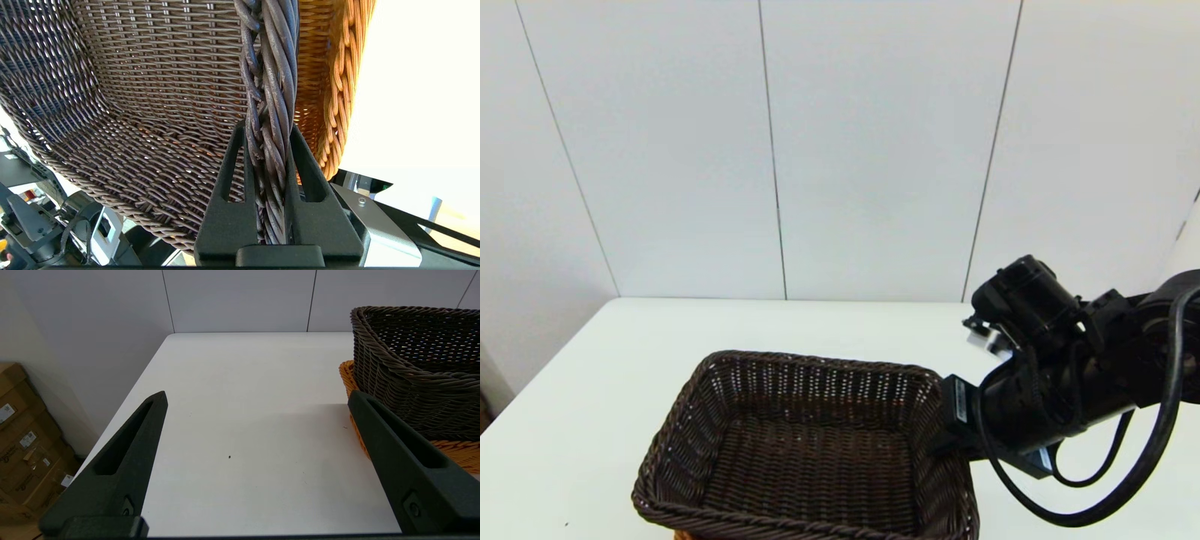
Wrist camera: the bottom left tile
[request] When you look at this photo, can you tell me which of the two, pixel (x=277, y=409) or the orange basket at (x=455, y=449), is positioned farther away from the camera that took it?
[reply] Pixel (x=277, y=409)
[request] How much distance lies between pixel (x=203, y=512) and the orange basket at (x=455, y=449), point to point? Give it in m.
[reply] Approximately 0.298 metres
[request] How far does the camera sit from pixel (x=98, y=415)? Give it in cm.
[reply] Approximately 94.7 centimetres
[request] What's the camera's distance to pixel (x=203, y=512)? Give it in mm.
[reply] Approximately 297 millimetres
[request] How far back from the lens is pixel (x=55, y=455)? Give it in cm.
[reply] Approximately 105.8 centimetres
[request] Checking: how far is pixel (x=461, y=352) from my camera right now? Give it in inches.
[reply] Approximately 15.0 inches
